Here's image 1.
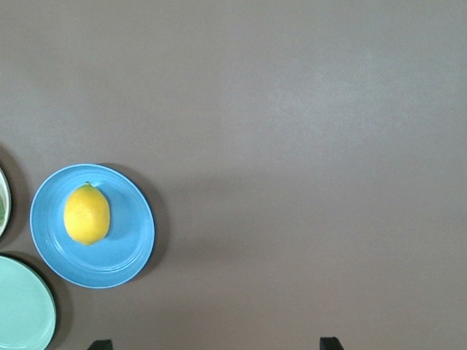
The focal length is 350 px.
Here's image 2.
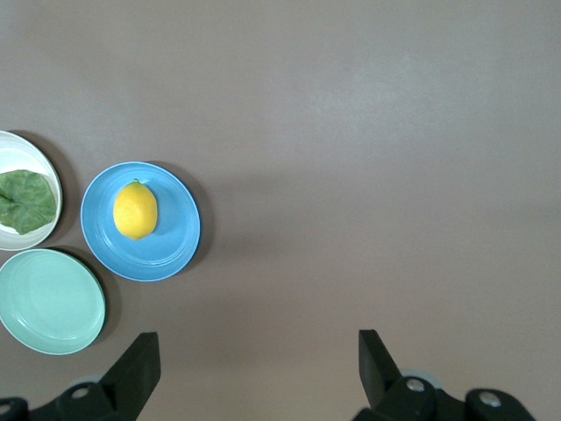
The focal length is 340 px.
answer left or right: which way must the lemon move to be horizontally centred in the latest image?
Right.

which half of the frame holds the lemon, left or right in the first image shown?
Left.

